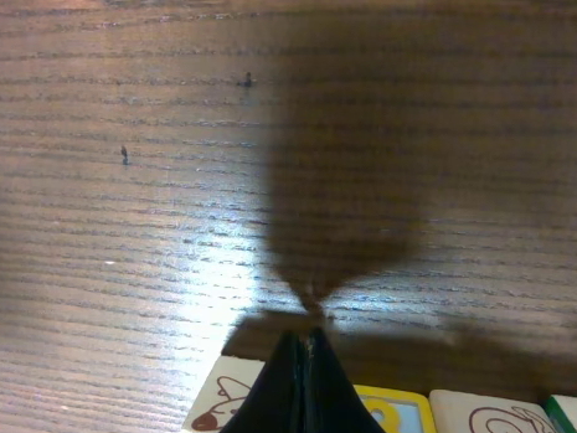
If you stretched a string from the surface at x=576, y=386 straight to the surface at x=39, y=319, how long would it be? Report lengths in millimeters. Number only.
=> 155
Check whether the distance from the camera to the surface at x=0, y=112 exceeds 200 mm.
=> no
Which is nearer to us in this shot, the surface at x=576, y=386 or the surface at x=39, y=319?
=> surface at x=576, y=386
